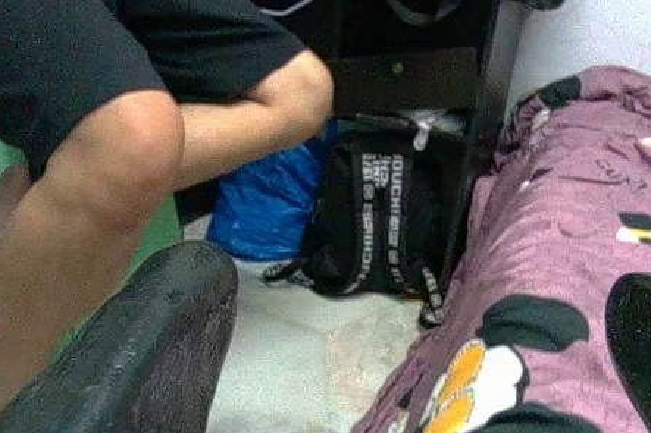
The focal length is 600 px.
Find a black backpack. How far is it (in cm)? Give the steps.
Pixel: (376, 232)
Endpoints: (354, 293), (403, 119)
Apparent size = √((403 − 354)² + (293 − 119)²) = 181 px
Physical size ≈ 38.5 cm
Distance = focal length × physical size / apparent size = 600 × 38.5 / 181 = 127.6 cm
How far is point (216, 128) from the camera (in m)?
0.817
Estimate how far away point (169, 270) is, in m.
0.084
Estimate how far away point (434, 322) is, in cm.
123.6
